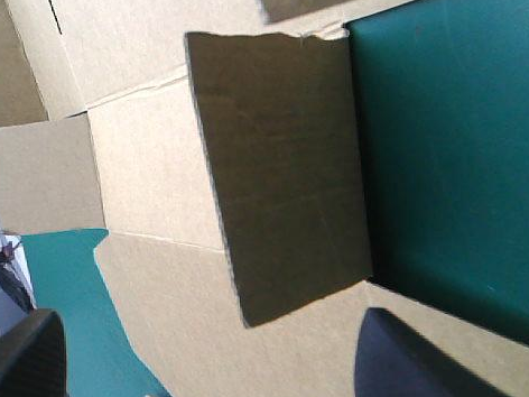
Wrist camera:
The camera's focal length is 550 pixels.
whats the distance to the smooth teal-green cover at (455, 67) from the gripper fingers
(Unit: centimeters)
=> 12.4 centimeters
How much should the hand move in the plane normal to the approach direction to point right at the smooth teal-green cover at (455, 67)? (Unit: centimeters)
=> right by 8.0 centimeters, up by 5.0 centimeters
